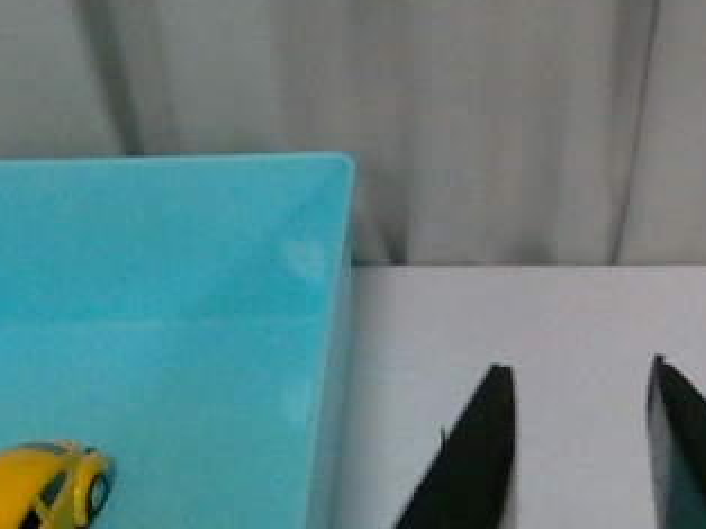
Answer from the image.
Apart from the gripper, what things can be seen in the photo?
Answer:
There is a turquoise bin, a yellow toy car, a white surface and a pale curtain.
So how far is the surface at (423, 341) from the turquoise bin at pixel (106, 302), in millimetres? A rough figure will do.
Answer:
174
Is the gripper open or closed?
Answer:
The gripper is open.
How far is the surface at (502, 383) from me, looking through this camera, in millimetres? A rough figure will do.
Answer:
97
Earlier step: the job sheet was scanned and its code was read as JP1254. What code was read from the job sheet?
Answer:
JP1254
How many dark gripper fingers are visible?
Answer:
Two dark gripper fingers are visible.
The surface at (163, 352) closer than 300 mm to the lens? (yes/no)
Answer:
no
